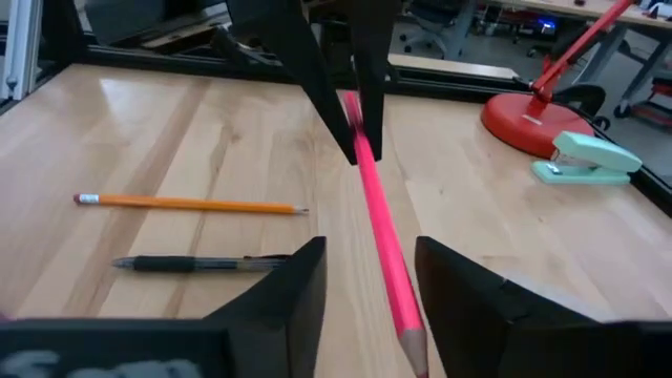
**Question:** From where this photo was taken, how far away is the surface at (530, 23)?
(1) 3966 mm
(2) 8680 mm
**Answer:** (1) 3966 mm

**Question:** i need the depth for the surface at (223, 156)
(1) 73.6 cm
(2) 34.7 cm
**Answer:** (2) 34.7 cm

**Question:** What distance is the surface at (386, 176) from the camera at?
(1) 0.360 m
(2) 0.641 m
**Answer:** (1) 0.360 m

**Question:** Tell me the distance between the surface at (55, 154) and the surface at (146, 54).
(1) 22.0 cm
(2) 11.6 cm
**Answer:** (1) 22.0 cm

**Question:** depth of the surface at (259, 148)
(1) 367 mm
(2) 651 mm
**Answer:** (1) 367 mm

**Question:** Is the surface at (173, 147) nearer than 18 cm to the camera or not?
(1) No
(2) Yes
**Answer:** (1) No

